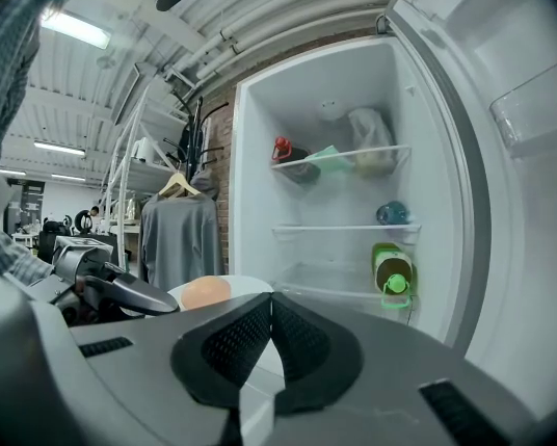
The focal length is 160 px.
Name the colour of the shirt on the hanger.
Grey
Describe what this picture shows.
A robot gripper is in front of an open white fridge holding a few bottles and other items, in a workshop-like room with a clothes rack in the background.
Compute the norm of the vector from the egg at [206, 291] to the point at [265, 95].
54.0 centimeters
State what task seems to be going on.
Loading or unloading a fridge
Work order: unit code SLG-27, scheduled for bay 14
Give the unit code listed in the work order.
The unit code is SLG-27.
